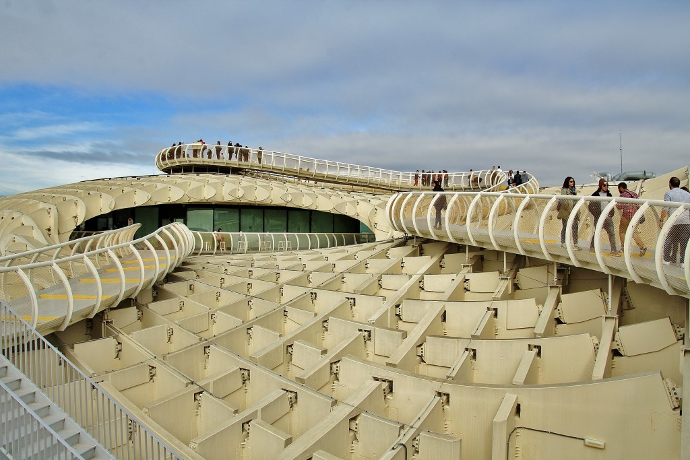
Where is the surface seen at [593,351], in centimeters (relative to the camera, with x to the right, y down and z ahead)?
(464, 227, 808)

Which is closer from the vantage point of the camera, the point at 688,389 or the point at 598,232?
the point at 688,389

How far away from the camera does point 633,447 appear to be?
6.49m

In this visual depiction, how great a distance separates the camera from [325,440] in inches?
271

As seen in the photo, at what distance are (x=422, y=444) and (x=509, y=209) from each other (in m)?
6.11

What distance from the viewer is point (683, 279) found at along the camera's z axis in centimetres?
597

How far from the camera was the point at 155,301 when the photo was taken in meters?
12.8

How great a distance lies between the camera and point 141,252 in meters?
13.9

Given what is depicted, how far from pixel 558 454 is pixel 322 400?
4.01 metres

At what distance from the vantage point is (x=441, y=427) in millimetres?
7586

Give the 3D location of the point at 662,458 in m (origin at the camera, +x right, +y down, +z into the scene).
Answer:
(4.59, 3.30, 6.26)

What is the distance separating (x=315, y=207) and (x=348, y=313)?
14.5m

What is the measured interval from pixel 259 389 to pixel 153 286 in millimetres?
5944

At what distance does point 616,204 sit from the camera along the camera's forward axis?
767 centimetres

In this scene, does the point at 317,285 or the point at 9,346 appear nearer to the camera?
the point at 9,346

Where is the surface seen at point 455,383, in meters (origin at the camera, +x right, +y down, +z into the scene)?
(1.96, 2.73, 7.71)

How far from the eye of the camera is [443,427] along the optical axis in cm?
761

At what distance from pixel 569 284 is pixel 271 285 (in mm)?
8945

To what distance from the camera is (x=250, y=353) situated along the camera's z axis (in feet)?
37.6

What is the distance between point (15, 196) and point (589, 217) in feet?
87.1

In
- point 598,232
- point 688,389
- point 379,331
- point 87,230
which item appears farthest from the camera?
point 87,230

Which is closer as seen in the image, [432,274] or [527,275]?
[527,275]

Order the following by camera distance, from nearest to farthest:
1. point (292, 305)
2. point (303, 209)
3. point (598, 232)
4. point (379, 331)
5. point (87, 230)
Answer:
point (598, 232), point (379, 331), point (292, 305), point (87, 230), point (303, 209)
